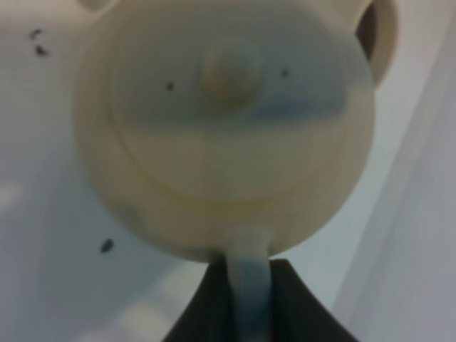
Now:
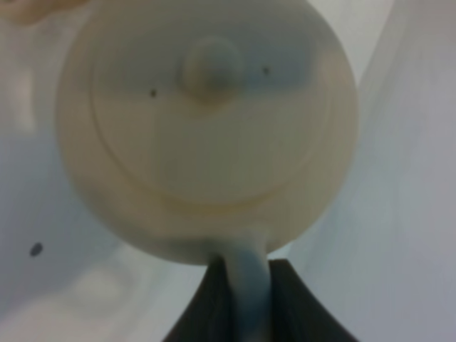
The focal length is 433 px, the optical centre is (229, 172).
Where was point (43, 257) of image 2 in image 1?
[117, 255]
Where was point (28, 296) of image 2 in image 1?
[100, 295]
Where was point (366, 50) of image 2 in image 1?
[436, 46]
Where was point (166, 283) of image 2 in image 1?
hidden
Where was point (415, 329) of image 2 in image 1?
out of view
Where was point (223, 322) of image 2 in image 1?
on the gripper
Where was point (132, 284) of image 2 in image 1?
hidden
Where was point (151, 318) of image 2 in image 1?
hidden
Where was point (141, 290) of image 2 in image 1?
hidden
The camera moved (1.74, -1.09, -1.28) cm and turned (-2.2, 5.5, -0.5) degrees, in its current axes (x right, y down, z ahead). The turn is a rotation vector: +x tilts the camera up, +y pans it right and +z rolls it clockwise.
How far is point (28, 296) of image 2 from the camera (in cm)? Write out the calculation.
Same point in image 1: (100, 295)
Lens distortion: small
Corrected for the turn = (100, 295) rotated by (2.2, -5.5, 0.5) degrees = (54, 280)
Disparity in x = 54 - 28 = 26 px
Pixels from centre = 54 - 229 = -175 px
Depth = (focal length · move right - pixels from centre · move ahead) / disparity = (433 · 1.74 - (-175) · (-1.28)) / 26 = (753.42 - 224) / 26 = 529.42 / 26 = 20.4 cm
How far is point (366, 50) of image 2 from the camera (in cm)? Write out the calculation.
Same point in image 1: (436, 46)
Lens distortion: small
Corrected for the turn = (436, 46) rotated by (2.2, -5.5, 0.5) degrees = (390, 35)
Disparity in x = 390 - 366 = 24 px
Pixels from centre = 390 - 229 = 161 px
Depth = (focal length · move right - pixels from centre · move ahead) / disparity = (433 · 1.74 - 161 · (-1.28)) / 24 = (753.42 - (-206.08)) / 24 = 959.5 / 24 = 40.0 cm
